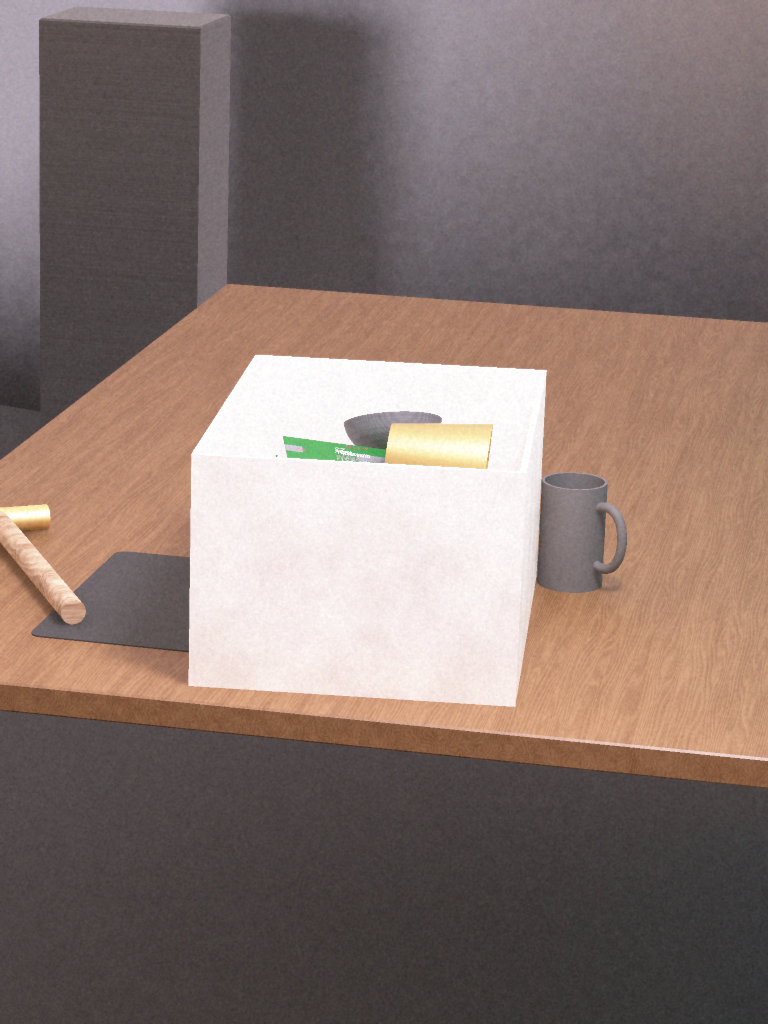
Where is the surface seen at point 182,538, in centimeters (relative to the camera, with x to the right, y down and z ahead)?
(-21.7, 2.8, 302.6)

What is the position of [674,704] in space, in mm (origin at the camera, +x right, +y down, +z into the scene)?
(266, 176, 2574)

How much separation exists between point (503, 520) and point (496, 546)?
2.5 cm

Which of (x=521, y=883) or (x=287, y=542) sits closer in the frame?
(x=287, y=542)

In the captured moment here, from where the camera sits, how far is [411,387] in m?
2.889

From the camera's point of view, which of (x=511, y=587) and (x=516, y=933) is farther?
(x=516, y=933)

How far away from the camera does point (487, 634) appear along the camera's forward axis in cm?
253.9

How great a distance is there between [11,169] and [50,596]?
384.3 cm

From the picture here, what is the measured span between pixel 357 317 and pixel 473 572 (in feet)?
5.356

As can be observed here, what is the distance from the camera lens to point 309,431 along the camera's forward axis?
2.913 m

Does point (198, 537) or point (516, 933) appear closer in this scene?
point (198, 537)

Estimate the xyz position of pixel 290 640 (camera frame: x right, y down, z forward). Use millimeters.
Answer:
(-85, 117, 2559)

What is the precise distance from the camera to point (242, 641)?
256.4 centimetres

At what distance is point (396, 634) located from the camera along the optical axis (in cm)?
254.7

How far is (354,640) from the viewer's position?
2.553 meters

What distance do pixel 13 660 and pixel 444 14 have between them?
135.98 inches

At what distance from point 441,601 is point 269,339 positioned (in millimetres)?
1477

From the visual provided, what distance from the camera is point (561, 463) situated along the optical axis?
3370 millimetres

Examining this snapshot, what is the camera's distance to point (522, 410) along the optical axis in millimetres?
2884

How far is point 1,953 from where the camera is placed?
3.786 meters

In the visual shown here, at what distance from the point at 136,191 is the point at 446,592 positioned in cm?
337.6
